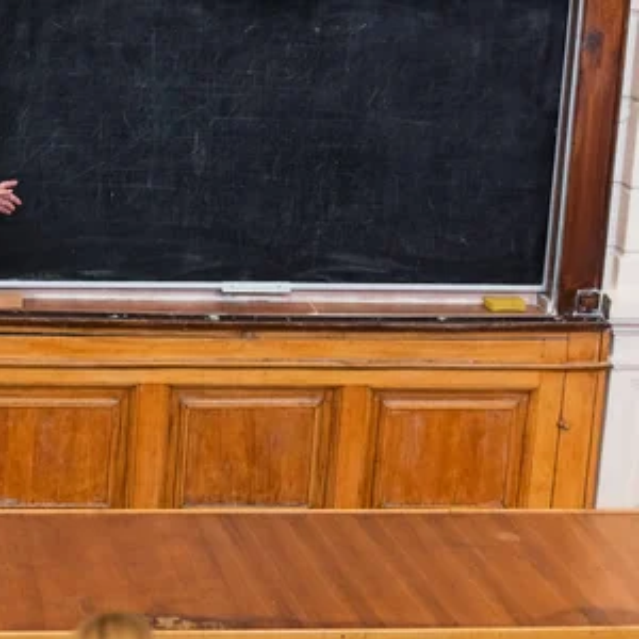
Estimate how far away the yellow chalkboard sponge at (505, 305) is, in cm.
964.2
